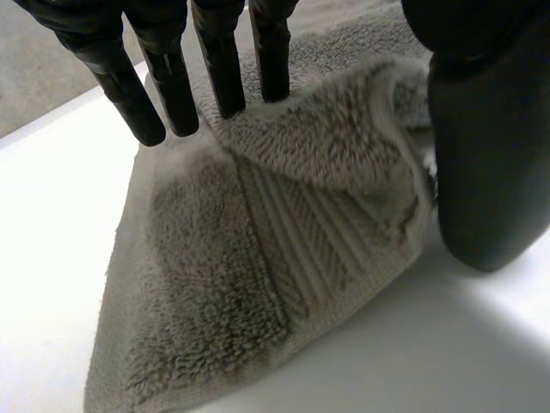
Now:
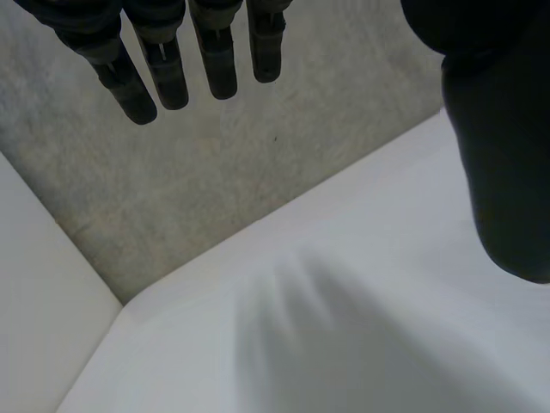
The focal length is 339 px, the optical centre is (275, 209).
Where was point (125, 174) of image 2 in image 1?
out of view
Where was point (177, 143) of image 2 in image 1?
out of view
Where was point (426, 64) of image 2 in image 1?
out of view
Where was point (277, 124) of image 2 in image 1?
out of view
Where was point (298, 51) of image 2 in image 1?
out of view
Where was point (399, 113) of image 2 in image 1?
out of view
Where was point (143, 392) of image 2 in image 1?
out of view
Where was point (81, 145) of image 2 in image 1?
out of view
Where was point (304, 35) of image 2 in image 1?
out of view
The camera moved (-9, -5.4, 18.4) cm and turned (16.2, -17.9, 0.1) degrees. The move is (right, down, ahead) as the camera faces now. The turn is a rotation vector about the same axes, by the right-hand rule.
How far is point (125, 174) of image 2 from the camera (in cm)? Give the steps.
Match in image 1: out of view, so can't triangulate
Estimated depth ≈ 52.0 cm
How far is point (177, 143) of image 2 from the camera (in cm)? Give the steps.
Match in image 1: out of view, so can't triangulate
Estimated depth ≈ 51.9 cm
